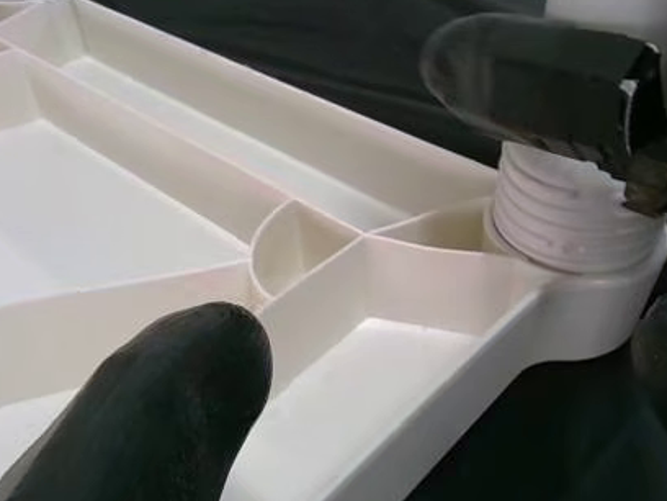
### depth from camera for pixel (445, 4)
14.2 inches

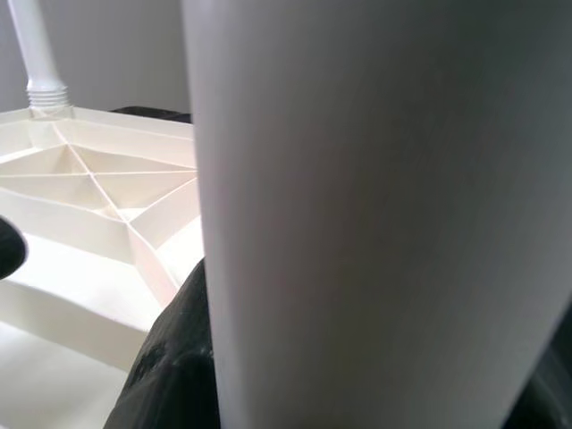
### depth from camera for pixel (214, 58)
2.2 inches

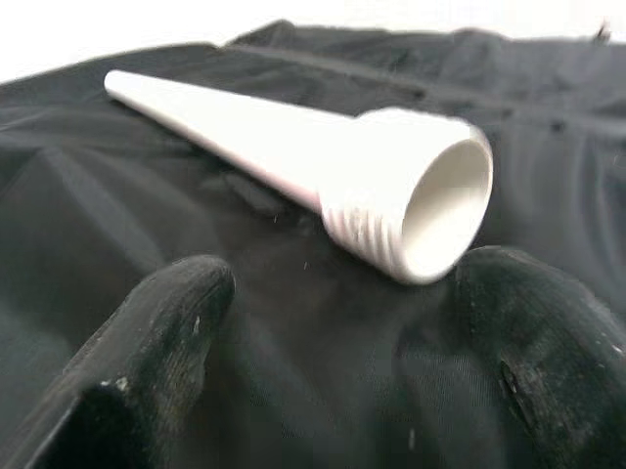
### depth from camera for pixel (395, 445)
3.4 inches

